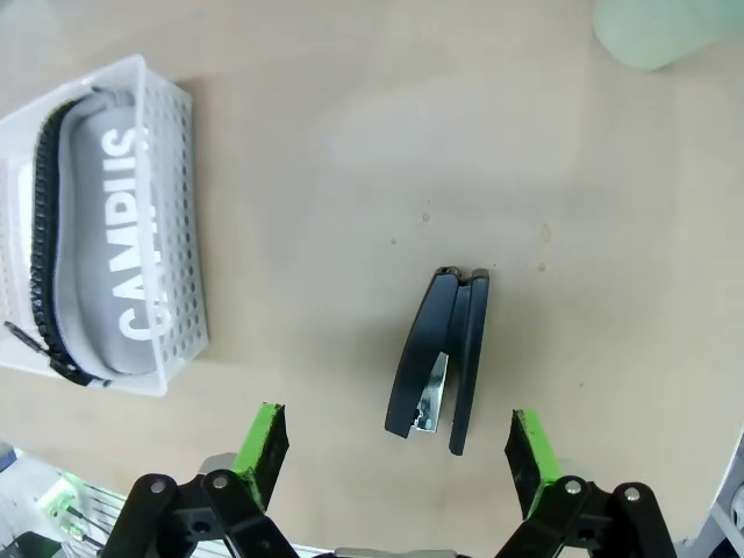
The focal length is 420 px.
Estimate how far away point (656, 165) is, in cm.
22.9
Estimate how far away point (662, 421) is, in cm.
26.1
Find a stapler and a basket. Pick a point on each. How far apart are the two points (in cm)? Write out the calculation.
Stapler: pixel (445, 337), depth: about 24.3 cm
Basket: pixel (171, 273), depth: about 25.6 cm
Difference in the image plane: about 18.1 cm
Depth difference = 25.6 - 24.3 = 1.3 cm
Straight-line distance = sqrt(difference in the image plane^2 + depth difference^2) = sqrt(18.1^2 + 1.3^2) = 18.1 cm
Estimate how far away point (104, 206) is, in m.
0.237
